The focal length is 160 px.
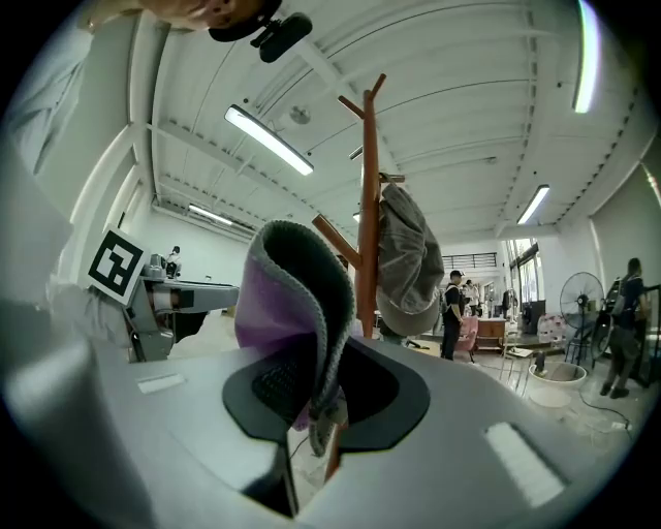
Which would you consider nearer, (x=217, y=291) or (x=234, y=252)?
(x=217, y=291)

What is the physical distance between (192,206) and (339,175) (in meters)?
3.503

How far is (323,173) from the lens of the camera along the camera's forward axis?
2173 mm

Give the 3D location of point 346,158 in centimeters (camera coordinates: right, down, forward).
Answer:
(20.8, -133.7, 186.1)

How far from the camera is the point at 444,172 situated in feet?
5.596

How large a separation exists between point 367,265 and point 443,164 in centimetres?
235.1

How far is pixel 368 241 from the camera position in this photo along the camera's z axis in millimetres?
218

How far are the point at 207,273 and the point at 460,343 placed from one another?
6460mm

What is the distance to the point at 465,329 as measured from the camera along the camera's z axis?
2315mm

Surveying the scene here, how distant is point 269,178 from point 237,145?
30.40 inches

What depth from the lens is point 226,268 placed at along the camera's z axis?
4296 mm

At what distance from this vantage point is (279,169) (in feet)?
7.143

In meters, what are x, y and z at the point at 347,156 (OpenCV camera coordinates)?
(0.218, -1.340, 1.819)

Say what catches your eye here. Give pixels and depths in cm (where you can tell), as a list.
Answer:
- cloth [285, 310]
- pole [369, 239]: 21.8 cm

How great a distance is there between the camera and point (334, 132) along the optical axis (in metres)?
1.497

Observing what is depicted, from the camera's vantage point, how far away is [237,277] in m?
4.507

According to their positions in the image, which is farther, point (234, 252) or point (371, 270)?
point (234, 252)

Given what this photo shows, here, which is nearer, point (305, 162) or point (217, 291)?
point (217, 291)
